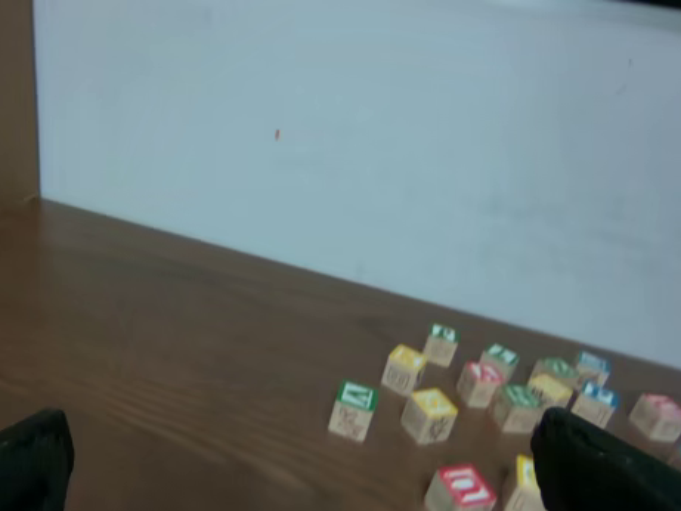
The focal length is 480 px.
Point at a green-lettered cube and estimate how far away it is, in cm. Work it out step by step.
Pixel: (356, 400)
Endpoints: (344, 436), (361, 384)
Span in the image = sqrt((361 - 344)^2 + (436 - 384)^2) = 55 px
Actual span: about 4.3 cm
Depth = focal length * actual span / span in the image = 480 * 4.3 / 55 = 37.5 cm
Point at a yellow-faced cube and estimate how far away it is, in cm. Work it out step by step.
Pixel: (429, 418)
Endpoints: (409, 397), (448, 436)
Span in the image = sqrt((448 - 409)^2 + (436 - 397)^2) = 55 px
Actual span: about 4.6 cm
Depth = focal length * actual span / span in the image = 480 * 4.6 / 55 = 40.1 cm
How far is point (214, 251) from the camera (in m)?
0.657
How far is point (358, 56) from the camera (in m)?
0.547
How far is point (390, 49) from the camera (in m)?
0.537
